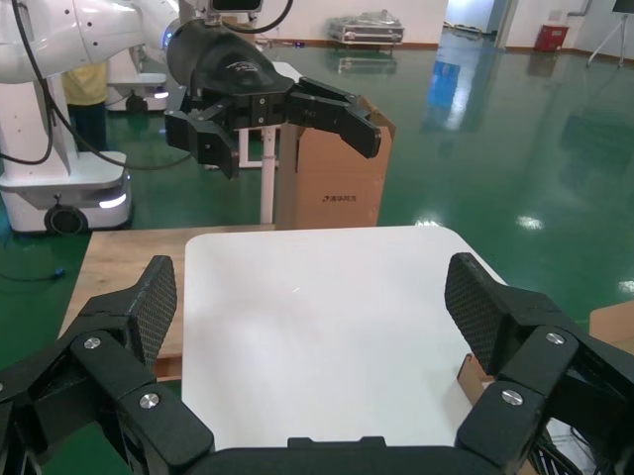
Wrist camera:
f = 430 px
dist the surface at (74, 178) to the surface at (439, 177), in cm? 185.7 centimeters.
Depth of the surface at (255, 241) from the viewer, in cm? 77.8 centimeters.
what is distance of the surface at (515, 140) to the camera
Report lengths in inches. 117.7 inches.
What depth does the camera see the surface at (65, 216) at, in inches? 67.5 inches.
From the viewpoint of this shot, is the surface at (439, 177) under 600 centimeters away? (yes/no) Yes.
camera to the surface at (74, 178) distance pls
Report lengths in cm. 170.1 centimeters.
